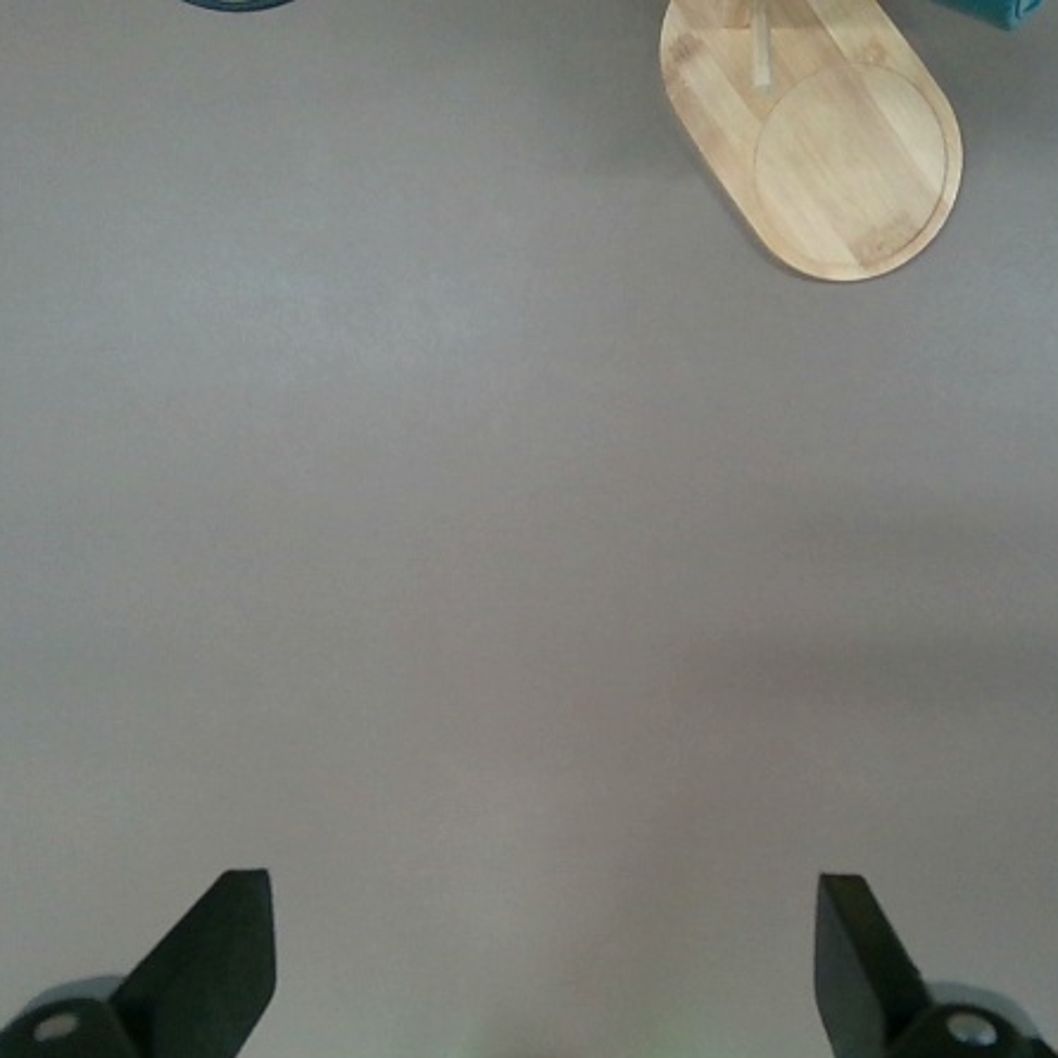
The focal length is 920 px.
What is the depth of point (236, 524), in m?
0.63
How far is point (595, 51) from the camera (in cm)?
57.1
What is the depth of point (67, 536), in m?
0.64
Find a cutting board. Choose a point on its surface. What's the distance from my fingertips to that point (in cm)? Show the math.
Where the fingertips would meet: pixel (544, 929), depth: about 16.4 cm
Cutting board: pixel (840, 155), depth: about 57.0 cm
Ahead = object depth - fingertip depth = 57.0 - 16.4 = 40.6 cm
Right of the fingertips: about 15.9 cm
Down from the fingertips: about -32.7 cm
Straight-line distance = sqrt(ahead^2 + right^2 + down^2) = sqrt(40.6^2 + 15.9^2 + (-32.7)^2) = 54.5 cm
